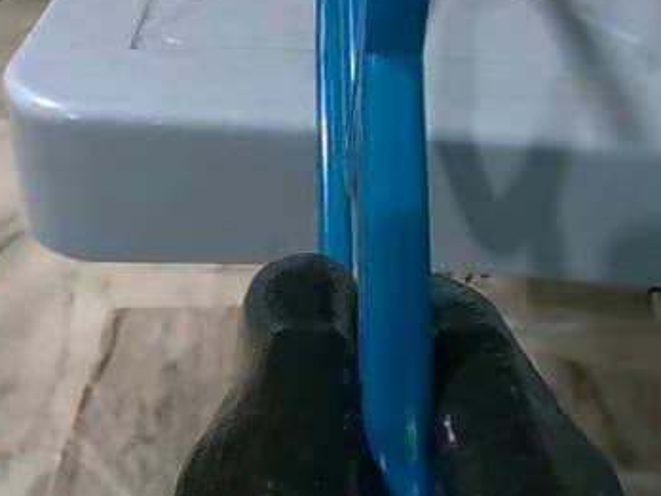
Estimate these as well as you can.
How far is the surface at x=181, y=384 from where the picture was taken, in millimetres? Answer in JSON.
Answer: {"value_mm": 1012}
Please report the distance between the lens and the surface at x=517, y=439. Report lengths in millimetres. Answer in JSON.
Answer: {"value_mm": 62}
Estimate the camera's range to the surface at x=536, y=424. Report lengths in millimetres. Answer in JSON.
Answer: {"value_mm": 64}
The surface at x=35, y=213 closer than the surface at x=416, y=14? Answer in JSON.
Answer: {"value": false}
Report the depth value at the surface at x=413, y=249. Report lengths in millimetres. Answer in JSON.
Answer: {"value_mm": 71}
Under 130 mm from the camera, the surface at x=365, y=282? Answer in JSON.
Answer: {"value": true}
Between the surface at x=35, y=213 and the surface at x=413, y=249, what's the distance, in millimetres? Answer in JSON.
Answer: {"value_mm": 150}
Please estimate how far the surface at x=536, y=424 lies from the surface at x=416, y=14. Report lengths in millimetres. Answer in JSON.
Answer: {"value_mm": 41}
